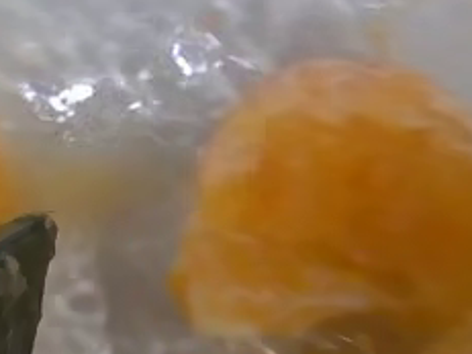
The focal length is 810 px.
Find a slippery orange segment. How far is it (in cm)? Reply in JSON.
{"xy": [364, 213], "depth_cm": 9.7}
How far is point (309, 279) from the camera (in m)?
0.098
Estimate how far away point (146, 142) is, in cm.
12.7
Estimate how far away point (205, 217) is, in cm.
9.7
